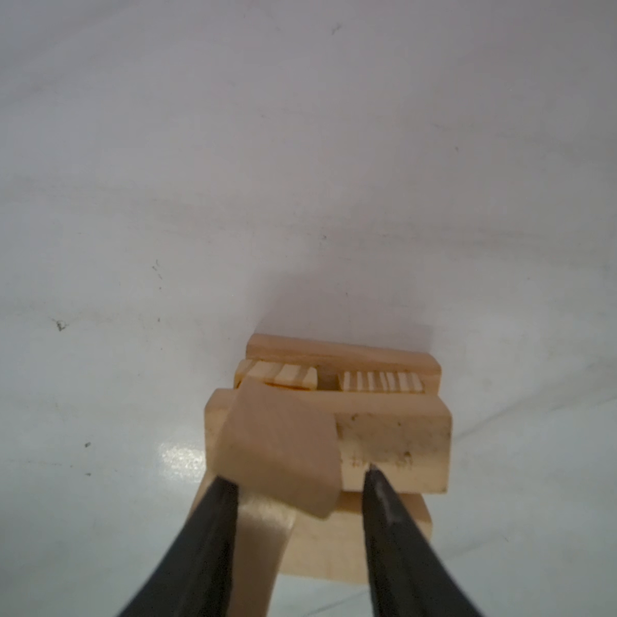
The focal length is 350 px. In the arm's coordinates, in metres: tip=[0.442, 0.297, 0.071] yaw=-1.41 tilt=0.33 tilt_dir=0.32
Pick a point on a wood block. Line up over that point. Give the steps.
Wood block: pixel (334, 358)
Spot straight below the gripper: (294, 489)
Error right in the picture ≈ 0.014 m
Error up in the picture ≈ 0.021 m
Picture right, in the arm's axes = (cos(yaw), sin(yaw)) = (cos(-1.41), sin(-1.41)) = (0.160, -0.987)
Picture up, in the arm's axes = (-sin(yaw), cos(yaw)) = (0.987, 0.160)
Move = error right × picture right + error up × picture up = 0.014 × (0.160, -0.987) + 0.021 × (0.987, 0.160) = (0.023, -0.010) m
Target = tip + move = (0.442, 0.297) + (0.023, -0.010) = (0.465, 0.287) m
Length of the move = √(0.023² + (-0.010)²) = 0.025 m
Lined up before moving (within 0.02 m)? 0.025 ≥ 0.02, so no
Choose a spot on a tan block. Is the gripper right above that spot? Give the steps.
Tan block: pixel (393, 429)
Spot straight below the gripper: (294, 489)
Error right in the picture ≈ 0.029 m
Error up in the picture ≈ 0.009 m
Picture right, in the arm's axes = (cos(yaw), sin(yaw)) = (cos(-1.41), sin(-1.41)) = (0.160, -0.987)
Picture up, in the arm's axes = (-sin(yaw), cos(yaw)) = (0.987, 0.160)
Move = error right × picture right + error up × picture up = 0.029 × (0.160, -0.987) + 0.009 × (0.987, 0.160) = (0.014, -0.027) m
Target = tip + move = (0.442, 0.297) + (0.014, -0.027) = (0.456, 0.270) m
Length of the move = √(0.014² + (-0.027)²) = 0.030 m
Lined up (within 0.02 m)? 0.030 ≥ 0.02, so no
